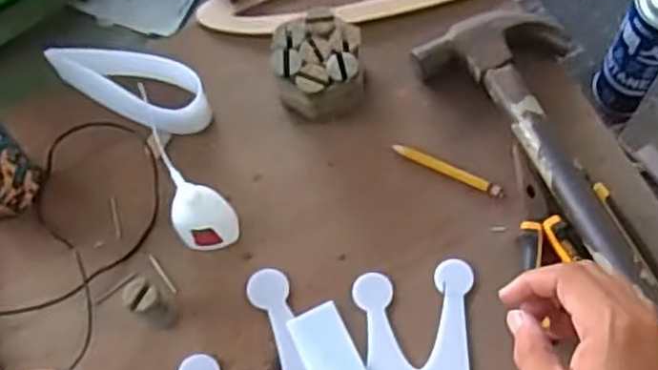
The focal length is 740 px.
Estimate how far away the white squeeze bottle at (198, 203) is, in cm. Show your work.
Edges: (152, 135), (239, 224)
Real size ~ 8.9 cm
Size in pixels = sqrt((239 - 152)**2 + (224 - 135)**2) = 124 px
Depth = focal length * real size / size in pixels = 740 * 8.9 / 124 = 53.1 cm
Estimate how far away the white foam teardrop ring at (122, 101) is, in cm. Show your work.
Edges: (44, 54), (212, 110)
Real size ~ 14.4 cm
Size in pixels = sqrt((212 - 44)**2 + (110 - 54)**2) = 177 px
Depth = focal length * real size / size in pixels = 740 * 14.4 / 177 = 60.2 cm
